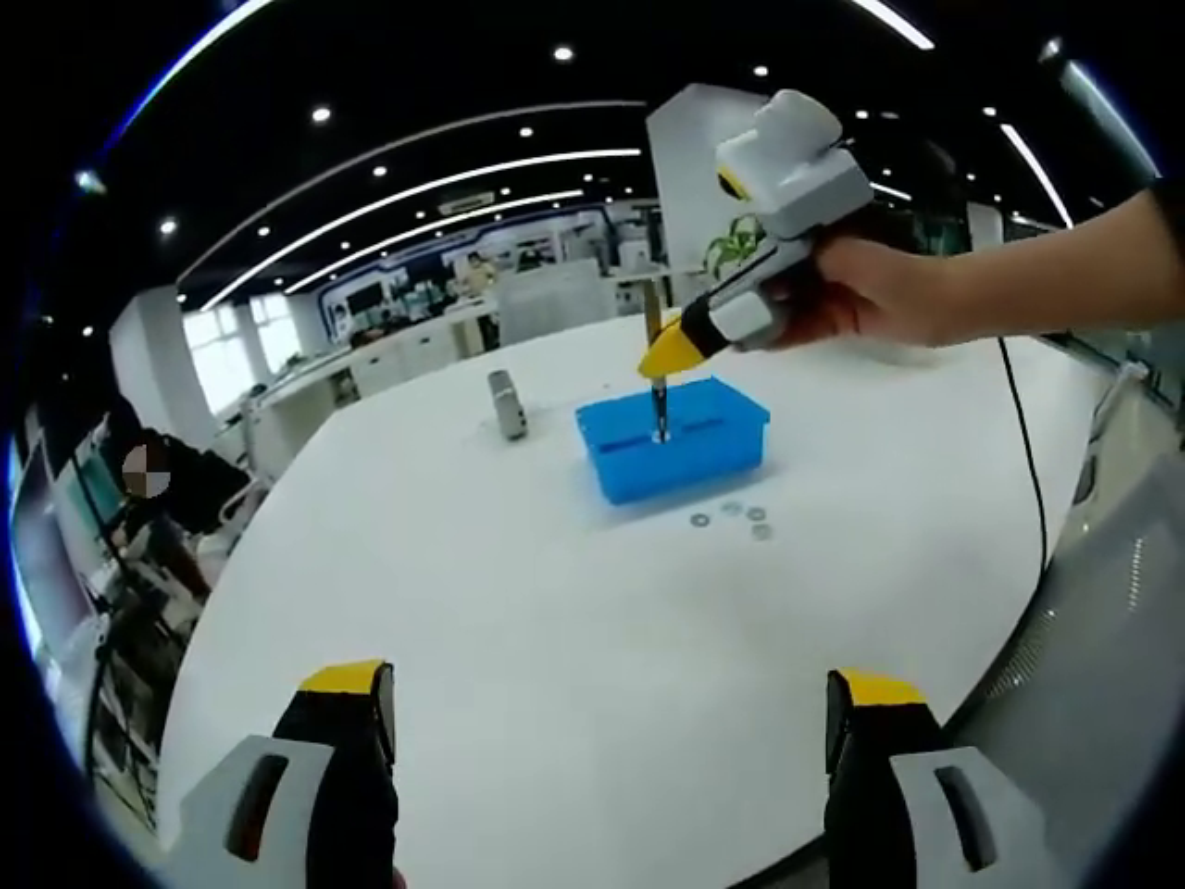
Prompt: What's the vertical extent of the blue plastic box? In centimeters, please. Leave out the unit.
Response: 5.4

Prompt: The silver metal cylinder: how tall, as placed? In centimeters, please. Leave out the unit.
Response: 7.1

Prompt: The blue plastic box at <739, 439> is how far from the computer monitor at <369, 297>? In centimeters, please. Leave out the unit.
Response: 527.6

